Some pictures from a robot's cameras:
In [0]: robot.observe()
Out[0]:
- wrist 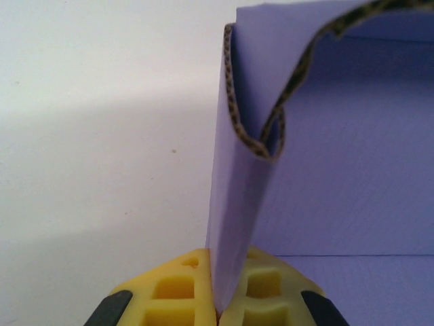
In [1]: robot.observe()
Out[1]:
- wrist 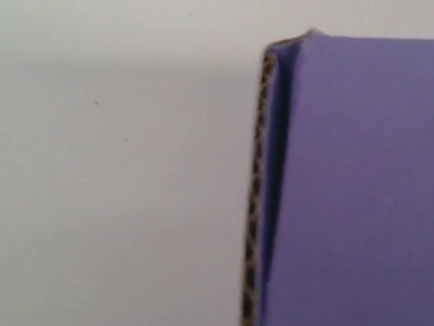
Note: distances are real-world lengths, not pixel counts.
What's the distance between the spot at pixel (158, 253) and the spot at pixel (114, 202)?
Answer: 0.030 m
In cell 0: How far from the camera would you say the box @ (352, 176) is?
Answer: 0.098 m
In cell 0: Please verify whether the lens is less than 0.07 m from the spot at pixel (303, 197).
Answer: no
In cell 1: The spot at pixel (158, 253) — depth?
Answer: 0.222 m
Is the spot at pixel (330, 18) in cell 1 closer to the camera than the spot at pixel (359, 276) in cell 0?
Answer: no
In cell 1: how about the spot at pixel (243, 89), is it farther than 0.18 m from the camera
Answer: yes
